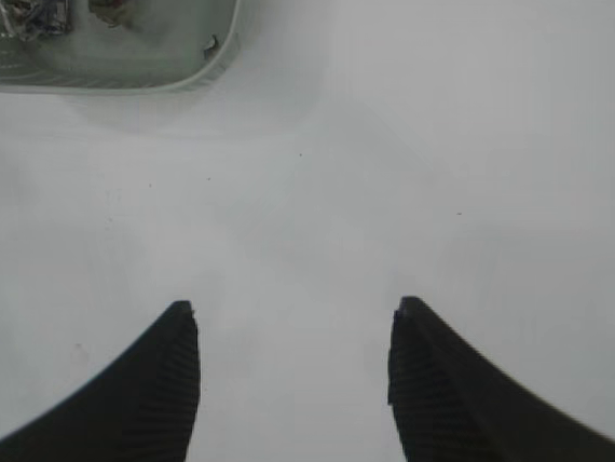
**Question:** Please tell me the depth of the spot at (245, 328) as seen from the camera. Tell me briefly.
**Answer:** Estimated at 324 millimetres.

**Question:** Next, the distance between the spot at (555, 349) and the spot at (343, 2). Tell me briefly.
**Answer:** Approximately 241 millimetres.

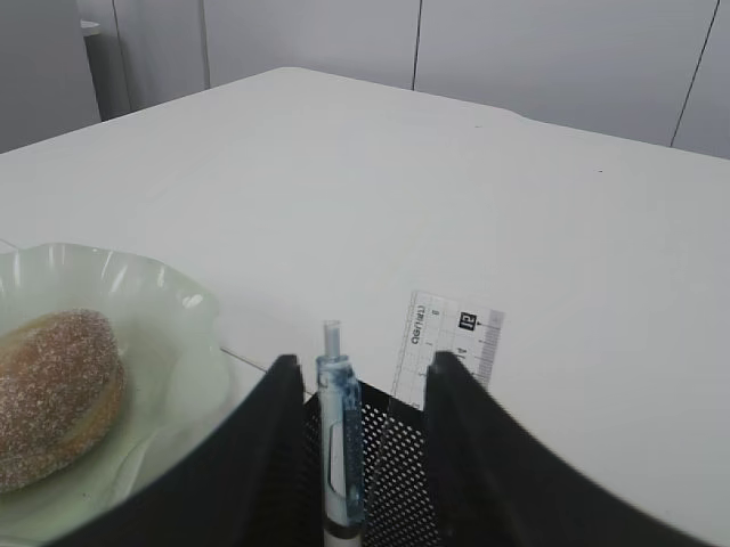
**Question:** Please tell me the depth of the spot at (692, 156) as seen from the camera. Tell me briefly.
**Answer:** Estimated at 701 millimetres.

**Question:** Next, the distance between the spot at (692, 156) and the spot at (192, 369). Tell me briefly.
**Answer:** Approximately 666 millimetres.

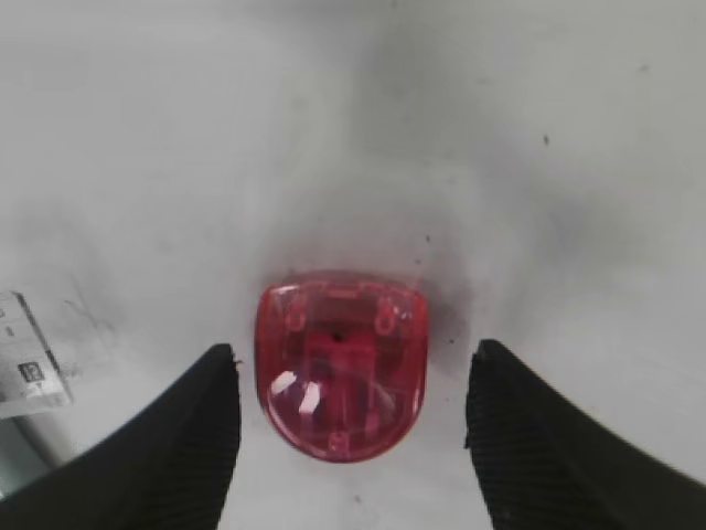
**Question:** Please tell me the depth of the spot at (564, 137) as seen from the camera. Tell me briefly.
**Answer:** Estimated at 109 millimetres.

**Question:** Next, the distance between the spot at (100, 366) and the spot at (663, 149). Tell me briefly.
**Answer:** Approximately 138 millimetres.

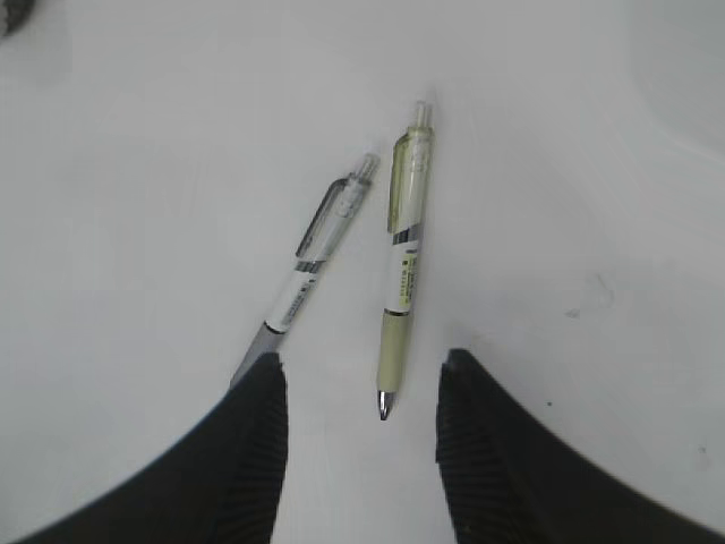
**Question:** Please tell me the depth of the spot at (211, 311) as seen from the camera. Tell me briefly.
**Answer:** Estimated at 282 millimetres.

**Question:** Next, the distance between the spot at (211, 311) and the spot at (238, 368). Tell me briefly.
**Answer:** Approximately 32 millimetres.

